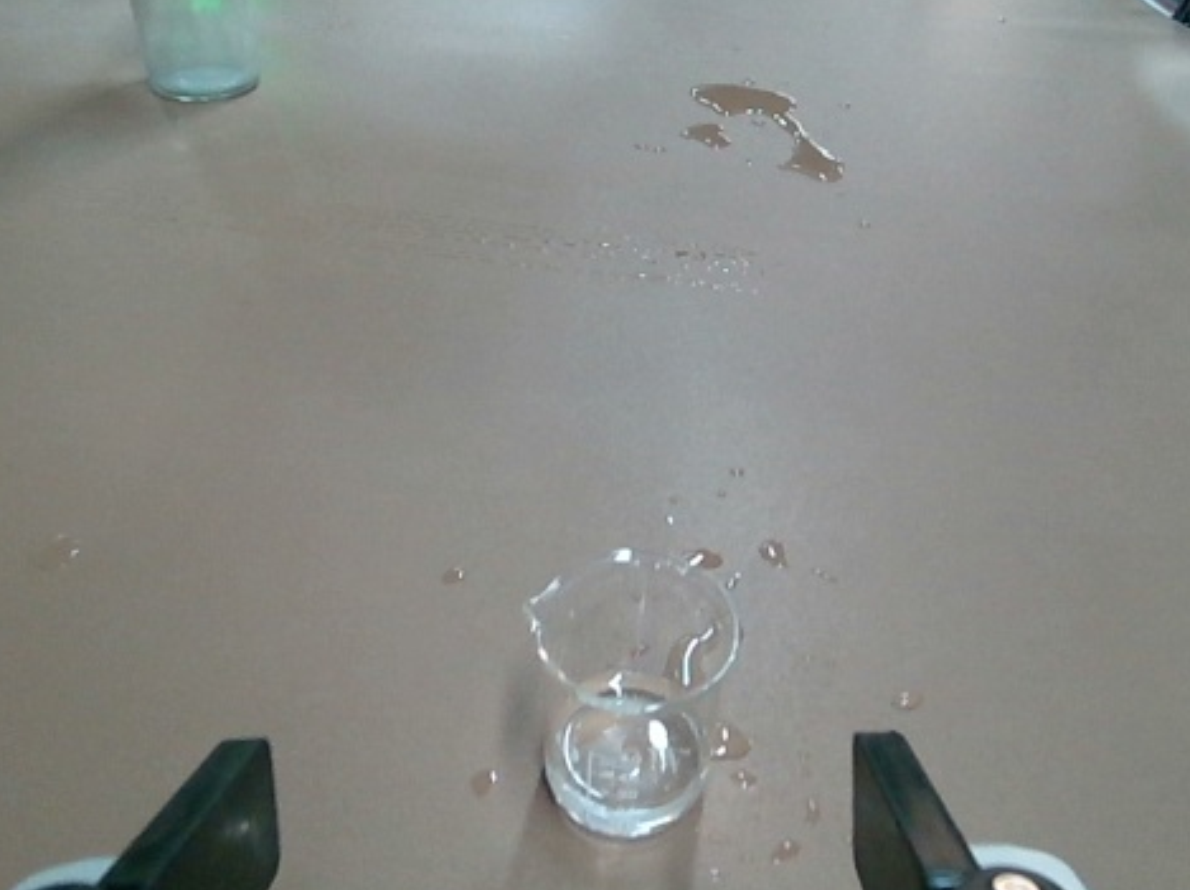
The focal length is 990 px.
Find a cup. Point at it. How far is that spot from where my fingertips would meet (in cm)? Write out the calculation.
Where the fingertips would meet: at (567, 746), depth ≈ 16.4 cm
Cup: at (635, 632), depth ≈ 31.3 cm
Forward = object depth - fingertip depth = 31.3 - 16.4 = 14.9 cm
Right of the fingertips ≈ 1.2 cm
Down from the fingertips ≈ 1.8 cm
Straight-line distance = sqrt(forward^2 + right^2 + down^2) = sqrt(14.9^2 + 1.2^2 + 1.8^2) = 15.1 cm
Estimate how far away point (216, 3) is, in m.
0.634
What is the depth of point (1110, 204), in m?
0.589
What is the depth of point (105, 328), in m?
0.436
